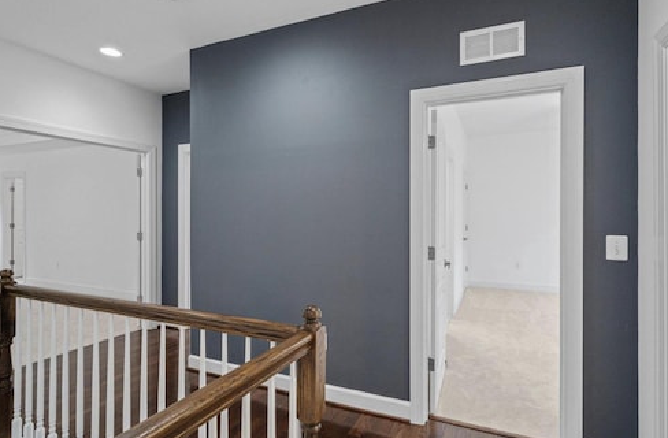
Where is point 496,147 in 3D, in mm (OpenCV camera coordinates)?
(2793, -1237, 6361)

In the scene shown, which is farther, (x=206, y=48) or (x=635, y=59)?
(x=206, y=48)

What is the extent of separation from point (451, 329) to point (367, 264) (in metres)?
2.29

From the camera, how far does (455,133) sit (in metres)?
4.55

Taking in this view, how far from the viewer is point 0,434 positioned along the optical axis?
6.95 ft

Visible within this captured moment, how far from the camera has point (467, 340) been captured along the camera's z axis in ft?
12.7

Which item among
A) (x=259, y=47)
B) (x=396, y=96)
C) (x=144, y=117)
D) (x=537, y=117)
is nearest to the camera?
(x=396, y=96)

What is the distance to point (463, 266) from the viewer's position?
588cm

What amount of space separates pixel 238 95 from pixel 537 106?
388 cm

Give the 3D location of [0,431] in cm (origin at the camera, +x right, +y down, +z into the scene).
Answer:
(-181, 116, 212)

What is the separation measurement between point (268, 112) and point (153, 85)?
2.00m

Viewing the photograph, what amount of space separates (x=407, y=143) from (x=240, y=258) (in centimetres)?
156

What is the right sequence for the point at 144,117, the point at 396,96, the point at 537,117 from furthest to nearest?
the point at 537,117 > the point at 144,117 > the point at 396,96

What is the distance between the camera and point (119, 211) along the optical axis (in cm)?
553

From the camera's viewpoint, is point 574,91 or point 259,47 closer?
point 574,91

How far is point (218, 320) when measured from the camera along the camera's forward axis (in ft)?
4.95

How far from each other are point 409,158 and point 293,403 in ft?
5.23

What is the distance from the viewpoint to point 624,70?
185cm

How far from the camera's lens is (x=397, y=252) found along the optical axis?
2408 millimetres

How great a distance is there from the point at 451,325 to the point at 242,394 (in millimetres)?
3848

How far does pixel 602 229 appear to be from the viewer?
1.90 m

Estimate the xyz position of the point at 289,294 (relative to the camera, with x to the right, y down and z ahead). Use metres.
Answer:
(-0.32, 0.55, 2.77)

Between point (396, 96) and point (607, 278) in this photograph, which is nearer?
point (607, 278)
